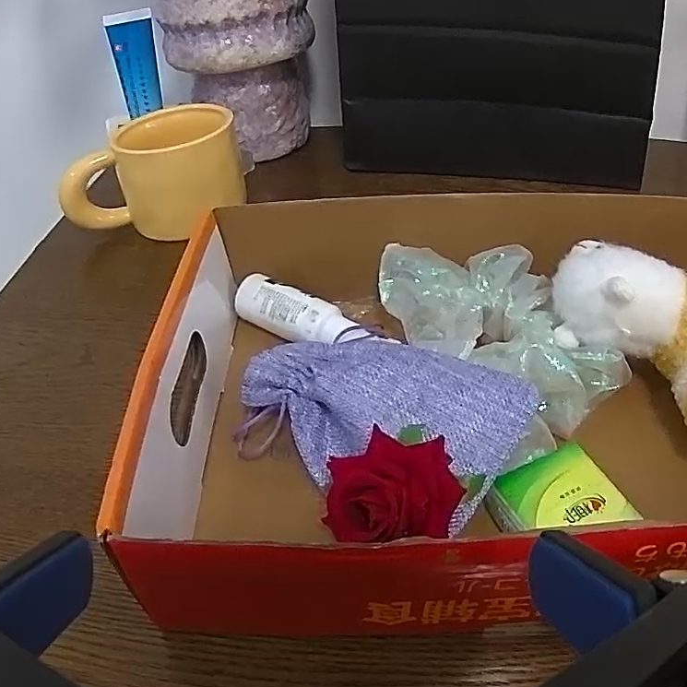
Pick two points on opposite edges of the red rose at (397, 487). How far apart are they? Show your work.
Physical size ≈ 5.6 cm
Opposite edges: (328, 482), (469, 494)
Size in the image = √((469 - 328)² + (494 - 482)²) = 142 px
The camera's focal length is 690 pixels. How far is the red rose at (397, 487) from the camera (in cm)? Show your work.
Depth = focal length · physical size / size in the image = 690 · 5.6 / 142 = 27.2 cm
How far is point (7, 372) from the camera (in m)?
0.413
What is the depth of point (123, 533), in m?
0.233
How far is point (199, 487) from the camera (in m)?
0.321
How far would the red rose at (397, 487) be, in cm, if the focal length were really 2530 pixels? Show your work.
Depth = focal length · physical size / size in the image = 2530 · 5.6 / 142 = 99.8 cm
